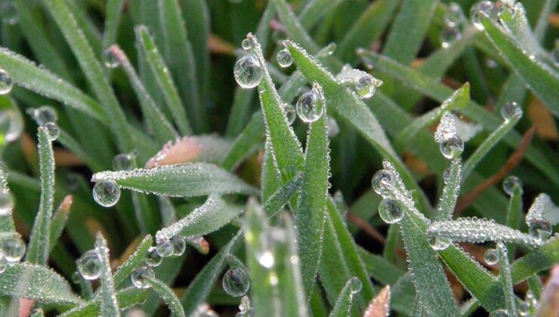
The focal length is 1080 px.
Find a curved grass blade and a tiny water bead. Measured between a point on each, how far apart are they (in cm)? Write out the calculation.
Curved grass blade: at (179, 180), depth ≈ 7.7 cm
Tiny water bead: at (248, 72), depth ≈ 7.5 cm
Gap in the image plane ≈ 0.9 cm
Depth gap = 7.7 - 7.5 = 0.2 cm
Straight-line distance = √(gap in the image plane² + depth gap²) = √(0.9² + 0.2²) = 0.9 cm
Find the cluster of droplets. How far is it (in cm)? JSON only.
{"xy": [449, 137], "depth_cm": 7.6}
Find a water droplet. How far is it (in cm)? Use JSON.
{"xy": [309, 106], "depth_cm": 7.4}
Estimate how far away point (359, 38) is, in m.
0.097
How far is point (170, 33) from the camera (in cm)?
9.4
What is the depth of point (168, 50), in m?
0.095
